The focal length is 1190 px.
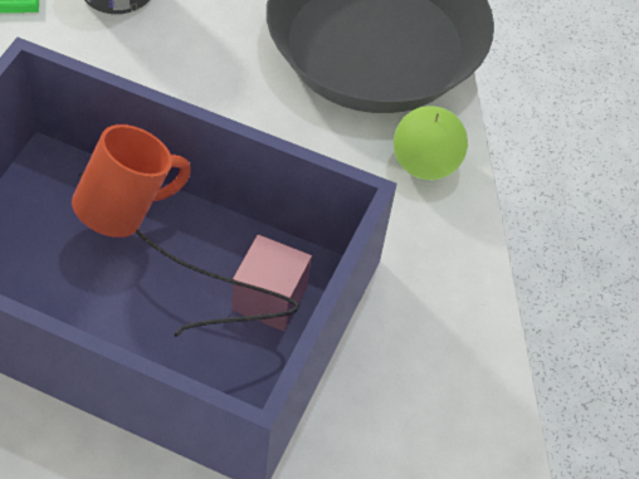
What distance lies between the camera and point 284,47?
1247mm

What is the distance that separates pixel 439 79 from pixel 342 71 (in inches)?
4.03

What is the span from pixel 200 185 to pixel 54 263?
156 millimetres

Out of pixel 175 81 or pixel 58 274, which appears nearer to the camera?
pixel 58 274

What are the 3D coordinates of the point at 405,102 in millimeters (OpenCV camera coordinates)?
(86, -137, 1188)

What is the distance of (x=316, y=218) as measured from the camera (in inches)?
42.99

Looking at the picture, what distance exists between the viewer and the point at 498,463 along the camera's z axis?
101.4 centimetres

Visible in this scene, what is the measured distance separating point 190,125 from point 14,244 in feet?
0.668

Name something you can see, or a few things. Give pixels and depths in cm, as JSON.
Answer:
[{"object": "cube", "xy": [271, 275], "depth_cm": 103.8}, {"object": "mug", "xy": [122, 189], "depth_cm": 101.0}, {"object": "pan", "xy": [381, 22], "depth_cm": 130.0}]

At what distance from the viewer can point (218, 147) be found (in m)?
1.072

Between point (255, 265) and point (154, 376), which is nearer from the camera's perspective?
point (154, 376)

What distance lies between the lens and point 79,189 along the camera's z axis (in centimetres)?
103.8

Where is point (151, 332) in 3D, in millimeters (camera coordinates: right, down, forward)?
(-150, 83, 1056)

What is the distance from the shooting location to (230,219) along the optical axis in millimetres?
1134

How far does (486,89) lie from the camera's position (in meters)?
2.351

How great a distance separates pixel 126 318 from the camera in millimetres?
1062

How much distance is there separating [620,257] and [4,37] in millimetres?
1273
